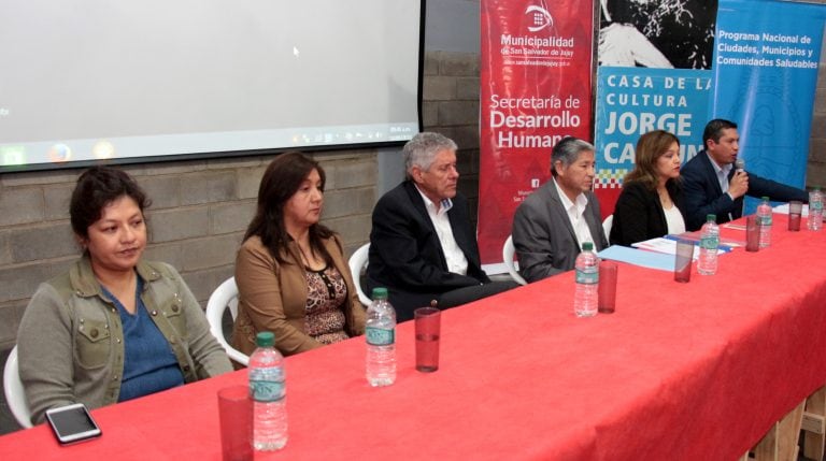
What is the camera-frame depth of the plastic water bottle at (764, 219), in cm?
314.1
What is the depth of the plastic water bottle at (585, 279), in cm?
219.9
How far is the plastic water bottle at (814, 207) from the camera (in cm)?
353.5
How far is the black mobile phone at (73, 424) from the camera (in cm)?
140.0
